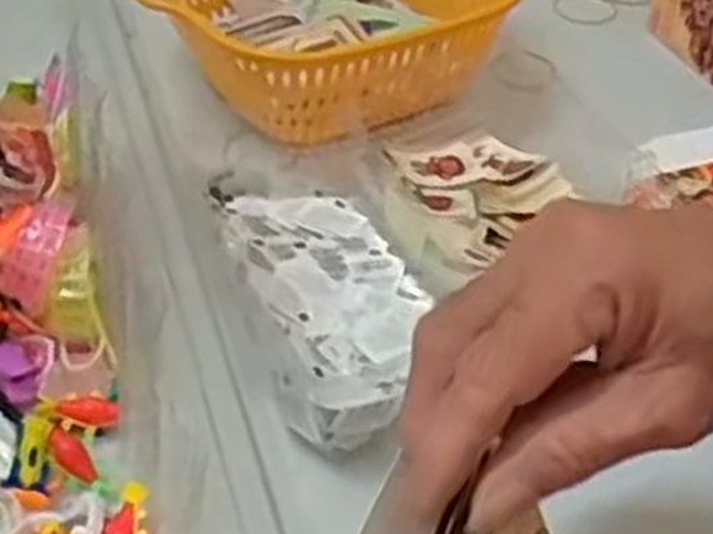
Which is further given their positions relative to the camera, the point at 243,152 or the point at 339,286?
the point at 243,152

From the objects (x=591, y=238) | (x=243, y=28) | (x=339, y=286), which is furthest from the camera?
(x=243, y=28)

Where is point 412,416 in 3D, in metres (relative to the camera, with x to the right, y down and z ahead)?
(0.016, 0.043, 0.311)

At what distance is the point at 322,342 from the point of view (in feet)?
1.59

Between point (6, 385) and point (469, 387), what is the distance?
9.76 inches

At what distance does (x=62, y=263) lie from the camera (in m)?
0.46

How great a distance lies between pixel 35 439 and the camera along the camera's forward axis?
444 mm

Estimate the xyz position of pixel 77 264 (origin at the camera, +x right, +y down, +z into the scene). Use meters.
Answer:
(-0.118, -0.001, 0.460)

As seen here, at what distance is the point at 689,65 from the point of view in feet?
2.35

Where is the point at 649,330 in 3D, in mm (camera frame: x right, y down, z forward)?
(78, 17, 285)

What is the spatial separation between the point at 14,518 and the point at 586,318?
25.2 cm

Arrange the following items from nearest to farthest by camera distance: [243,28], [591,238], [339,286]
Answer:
[591,238] → [339,286] → [243,28]

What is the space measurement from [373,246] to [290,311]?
0.242ft

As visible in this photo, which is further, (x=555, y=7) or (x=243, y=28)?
(x=555, y=7)

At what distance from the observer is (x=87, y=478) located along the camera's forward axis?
438 millimetres

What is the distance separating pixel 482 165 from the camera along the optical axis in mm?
595

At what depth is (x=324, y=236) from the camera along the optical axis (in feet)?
1.78

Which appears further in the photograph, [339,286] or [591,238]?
[339,286]

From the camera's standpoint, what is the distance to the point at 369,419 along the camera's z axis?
43.5cm

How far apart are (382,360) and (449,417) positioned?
0.630 ft

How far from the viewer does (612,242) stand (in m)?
0.29

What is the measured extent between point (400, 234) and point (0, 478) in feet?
0.74
